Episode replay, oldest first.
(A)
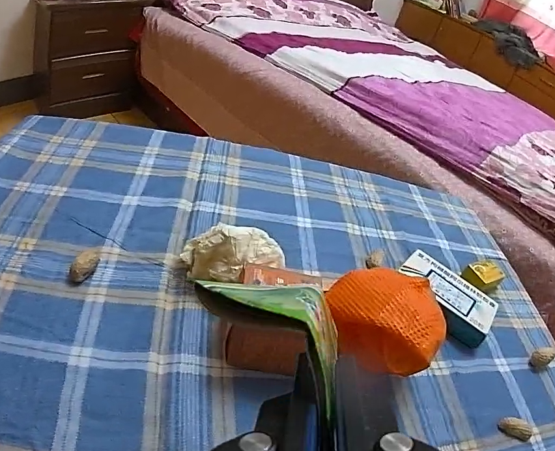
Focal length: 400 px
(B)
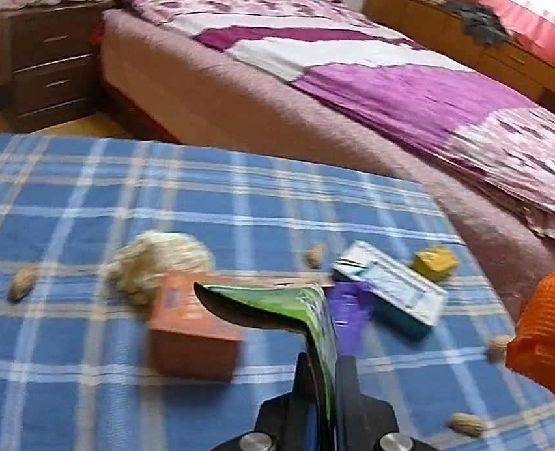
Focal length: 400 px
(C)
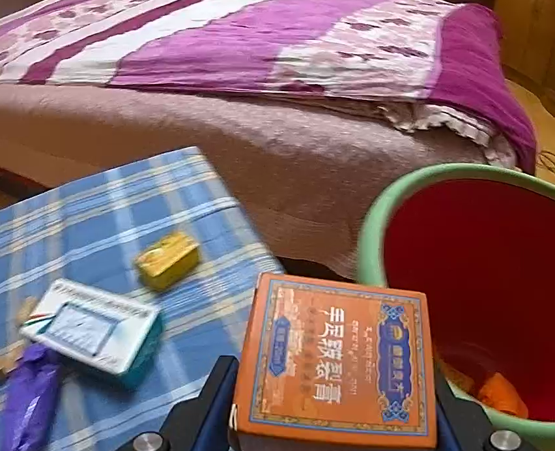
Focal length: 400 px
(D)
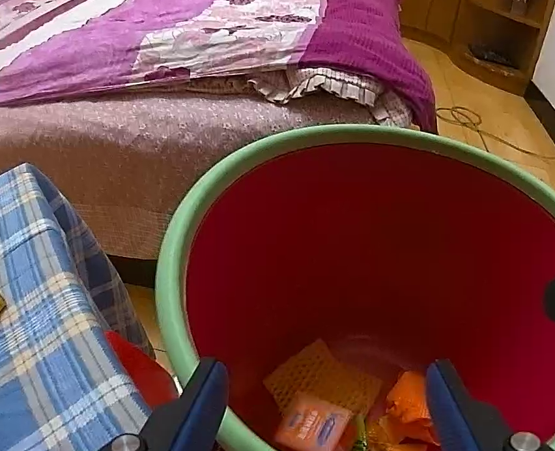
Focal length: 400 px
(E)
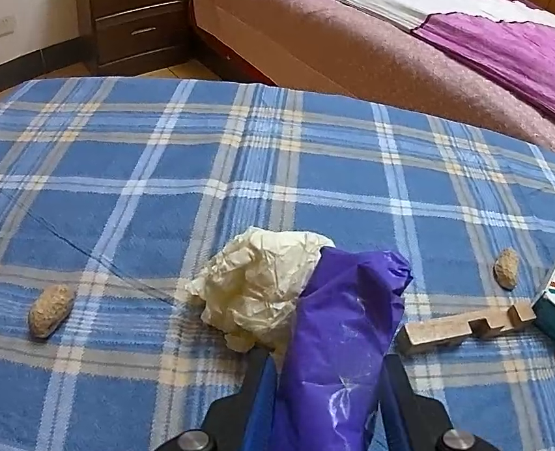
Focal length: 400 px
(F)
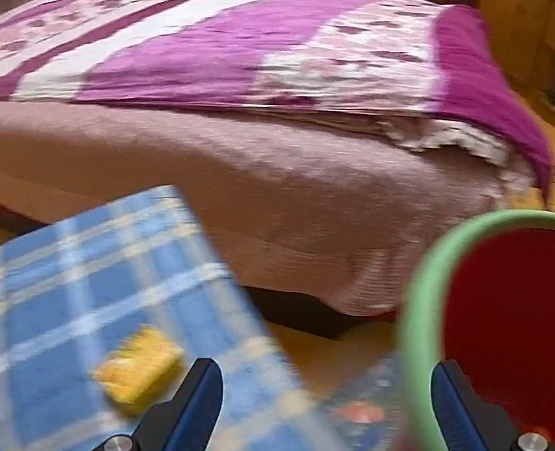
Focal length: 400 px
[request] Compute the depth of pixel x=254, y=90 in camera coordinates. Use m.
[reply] 0.633 m.
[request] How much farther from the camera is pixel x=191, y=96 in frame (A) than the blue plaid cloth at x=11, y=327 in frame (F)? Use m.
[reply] 1.102 m.
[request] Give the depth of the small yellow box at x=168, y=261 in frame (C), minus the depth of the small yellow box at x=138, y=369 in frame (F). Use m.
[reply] 0.087 m.
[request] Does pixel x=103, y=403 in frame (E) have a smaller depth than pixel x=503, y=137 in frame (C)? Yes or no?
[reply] Yes.
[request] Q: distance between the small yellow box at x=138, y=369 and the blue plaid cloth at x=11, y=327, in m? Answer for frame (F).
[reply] 0.112 m.
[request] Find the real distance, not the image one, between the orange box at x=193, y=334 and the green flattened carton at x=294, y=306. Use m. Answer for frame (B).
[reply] 0.114 m.
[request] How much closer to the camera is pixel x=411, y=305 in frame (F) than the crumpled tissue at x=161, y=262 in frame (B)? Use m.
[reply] 0.052 m.
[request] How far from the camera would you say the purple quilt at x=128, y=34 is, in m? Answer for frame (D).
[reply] 0.675 m.
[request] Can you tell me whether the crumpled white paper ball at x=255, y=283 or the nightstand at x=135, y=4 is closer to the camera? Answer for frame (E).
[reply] The crumpled white paper ball.
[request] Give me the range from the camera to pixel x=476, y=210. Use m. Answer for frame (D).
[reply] 0.264 m.
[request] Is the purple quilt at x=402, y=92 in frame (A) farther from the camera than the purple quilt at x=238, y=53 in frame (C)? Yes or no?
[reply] Yes.
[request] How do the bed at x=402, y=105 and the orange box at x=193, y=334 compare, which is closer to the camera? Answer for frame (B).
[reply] The orange box.
